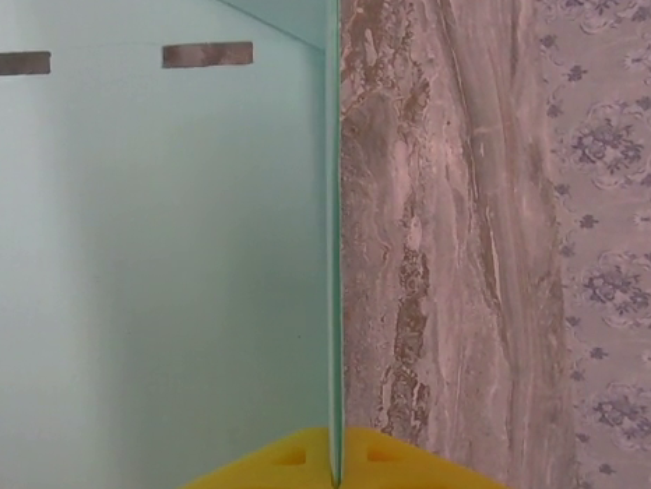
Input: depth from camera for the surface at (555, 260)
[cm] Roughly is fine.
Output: ~42 cm
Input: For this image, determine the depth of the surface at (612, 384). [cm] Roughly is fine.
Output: ~46 cm
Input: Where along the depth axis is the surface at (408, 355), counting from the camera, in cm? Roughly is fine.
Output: ~28 cm
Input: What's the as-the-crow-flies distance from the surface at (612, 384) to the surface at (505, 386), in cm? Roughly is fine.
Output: ~16 cm
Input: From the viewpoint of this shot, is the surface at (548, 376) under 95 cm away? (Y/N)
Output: Y
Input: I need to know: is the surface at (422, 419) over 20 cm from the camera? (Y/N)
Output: Y
